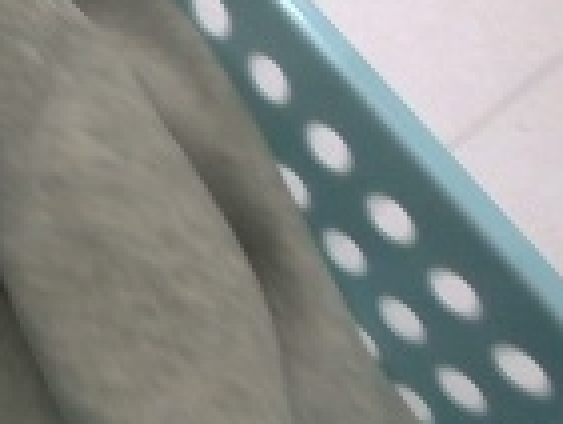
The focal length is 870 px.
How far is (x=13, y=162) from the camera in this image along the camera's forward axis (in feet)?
0.413

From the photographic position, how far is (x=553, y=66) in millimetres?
253

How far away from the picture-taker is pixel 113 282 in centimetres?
12.6

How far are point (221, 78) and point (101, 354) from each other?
0.172 feet

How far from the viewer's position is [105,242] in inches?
5.00

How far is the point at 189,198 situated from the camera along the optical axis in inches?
5.36

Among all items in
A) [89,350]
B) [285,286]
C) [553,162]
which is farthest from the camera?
[553,162]

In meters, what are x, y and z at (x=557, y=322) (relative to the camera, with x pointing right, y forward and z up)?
(0.037, 0.131, -0.015)

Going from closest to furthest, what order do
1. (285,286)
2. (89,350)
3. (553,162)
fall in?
(89,350)
(285,286)
(553,162)

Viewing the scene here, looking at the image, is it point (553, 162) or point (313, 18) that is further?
point (553, 162)

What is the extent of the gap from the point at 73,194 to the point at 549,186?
148 millimetres

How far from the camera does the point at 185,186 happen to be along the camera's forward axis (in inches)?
5.38

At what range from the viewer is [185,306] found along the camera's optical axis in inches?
5.08

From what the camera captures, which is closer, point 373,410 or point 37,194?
point 37,194

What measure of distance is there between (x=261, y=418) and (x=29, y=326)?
36mm

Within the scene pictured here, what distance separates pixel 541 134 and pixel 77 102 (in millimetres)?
149

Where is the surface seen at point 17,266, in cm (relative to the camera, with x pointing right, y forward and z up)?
(-3.9, 12.4, -0.8)

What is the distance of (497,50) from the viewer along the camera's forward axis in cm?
24.8

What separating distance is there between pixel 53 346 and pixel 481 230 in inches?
2.49

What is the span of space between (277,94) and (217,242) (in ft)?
0.089

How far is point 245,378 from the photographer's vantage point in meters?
0.128

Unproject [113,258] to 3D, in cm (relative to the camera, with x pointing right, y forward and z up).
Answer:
(-2.5, 12.7, -0.7)

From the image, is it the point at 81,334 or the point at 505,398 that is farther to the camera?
the point at 505,398
